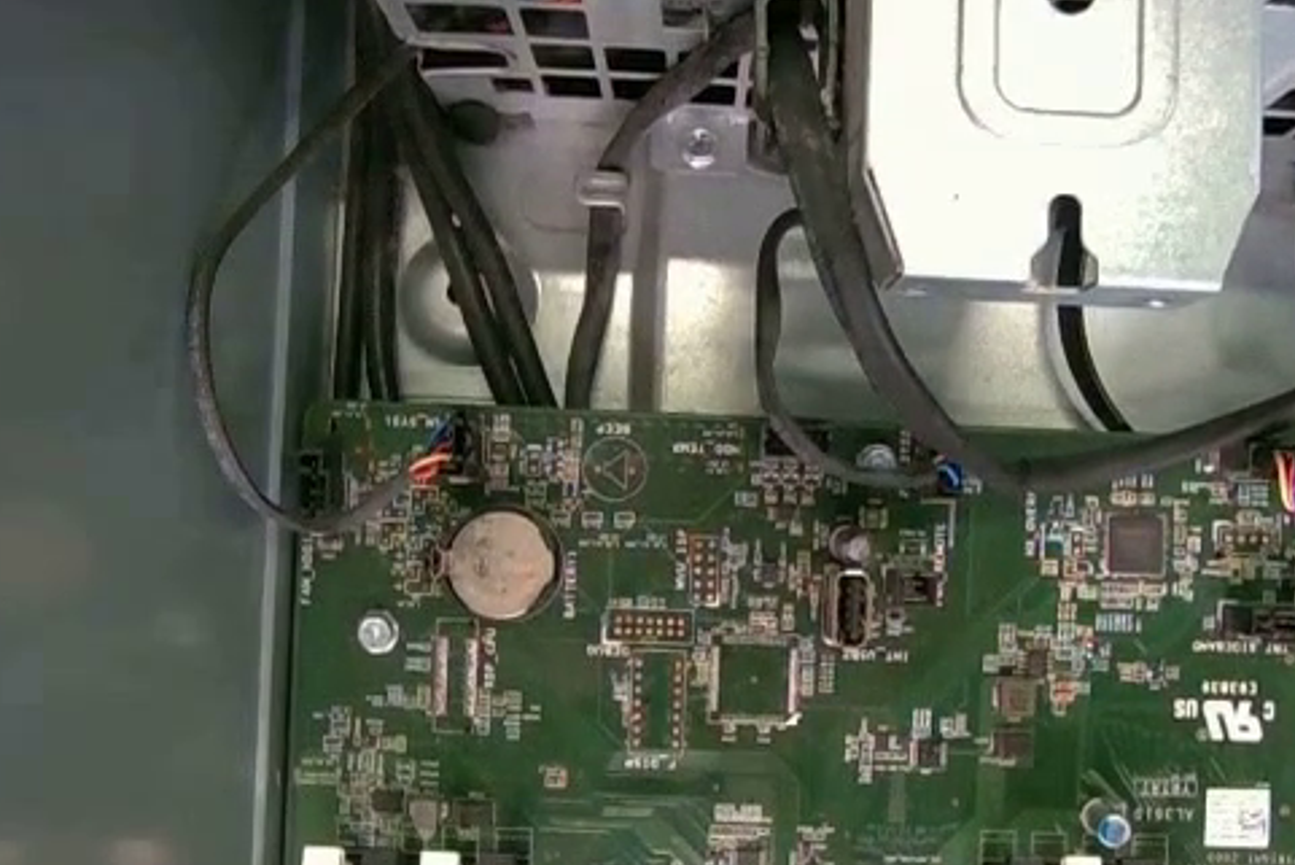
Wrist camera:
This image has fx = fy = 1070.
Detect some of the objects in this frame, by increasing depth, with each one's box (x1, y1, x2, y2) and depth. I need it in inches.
black cable: [565, 11, 757, 410]; 6.9 in
black cable: [393, 75, 525, 404]; 8.1 in
black cable: [1055, 302, 1131, 434]; 8.3 in
black cable: [754, 210, 937, 490]; 8.4 in
black cable: [417, 81, 557, 407]; 8.4 in
silver metal bracket: [576, 170, 630, 213]; 8.5 in
black cable: [331, 110, 372, 402]; 8.5 in
black cable: [358, 102, 401, 402]; 8.6 in

